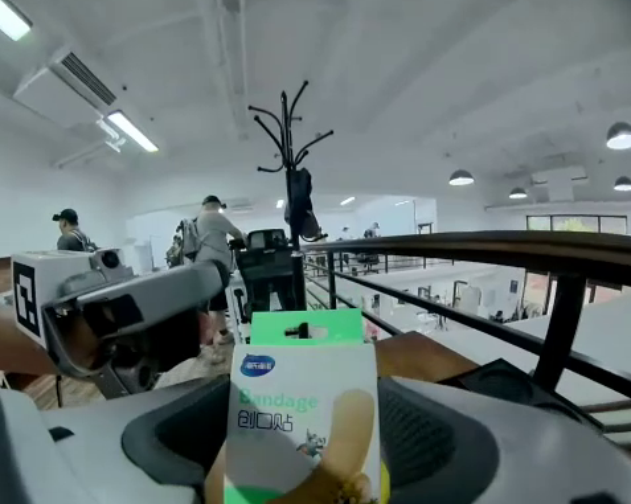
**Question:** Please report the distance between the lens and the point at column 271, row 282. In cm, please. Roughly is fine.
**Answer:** 157 centimetres from the camera.

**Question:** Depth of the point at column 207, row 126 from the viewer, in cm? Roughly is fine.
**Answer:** That's 337 centimetres.

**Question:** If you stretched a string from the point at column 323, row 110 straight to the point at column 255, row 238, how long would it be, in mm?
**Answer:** Estimated: 3527 millimetres.

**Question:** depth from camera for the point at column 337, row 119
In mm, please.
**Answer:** That's 3968 millimetres.

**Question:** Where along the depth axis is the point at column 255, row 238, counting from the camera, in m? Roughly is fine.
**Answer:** It's about 1.46 metres away.

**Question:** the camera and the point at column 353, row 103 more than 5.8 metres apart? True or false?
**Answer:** false

